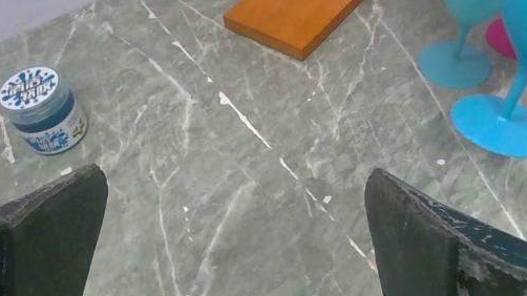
1. Would the gripper's fingertips be past the small blue-lidded jar after a 0.16 m push forward? Return a boolean.
False
2. Are the fingers to the right of the small blue-lidded jar? Return a boolean.
True
